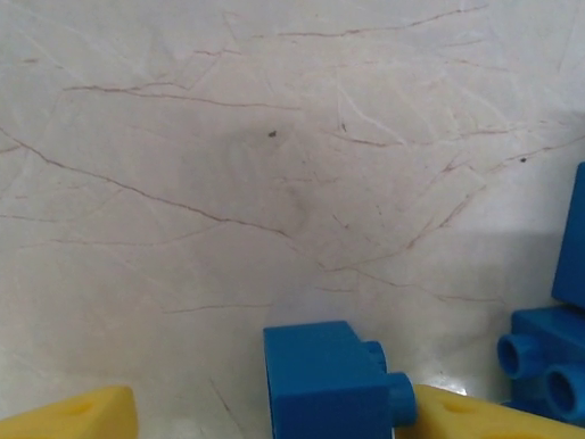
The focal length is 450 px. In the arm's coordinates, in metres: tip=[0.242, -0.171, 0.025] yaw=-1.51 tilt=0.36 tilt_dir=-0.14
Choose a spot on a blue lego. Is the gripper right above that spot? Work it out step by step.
Blue lego: pixel (330, 415)
Spot straight below the gripper: (264, 409)
Offset right in the picture ≈ 0.008 m
Offset up in the picture ≈ 0.011 m
Picture right, in the arm's axes = (cos(yaw), sin(yaw)) = (cos(-1.51), sin(-1.51)) = (0.061, -0.998)
Picture up, in the arm's axes = (-sin(yaw), cos(yaw)) = (0.998, 0.061)
Move = offset right × picture right + offset up × picture up = 0.008 × (0.061, -0.998) + 0.011 × (0.998, 0.061) = (0.011, -0.007) m
Target = tip + move = (0.242, -0.171) + (0.011, -0.007) = (0.253, -0.178) m
Length of the move = √(0.011² + (-0.007)²) = 0.013 m
Lined up (within 0.02 m)? 0.013 < 0.02, so yes
